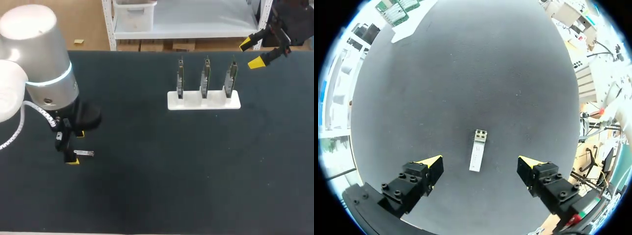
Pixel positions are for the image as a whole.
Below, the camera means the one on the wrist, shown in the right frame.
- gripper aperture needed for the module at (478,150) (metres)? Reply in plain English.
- 0.014 metres
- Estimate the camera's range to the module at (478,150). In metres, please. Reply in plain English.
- The depth is 0.123 metres.
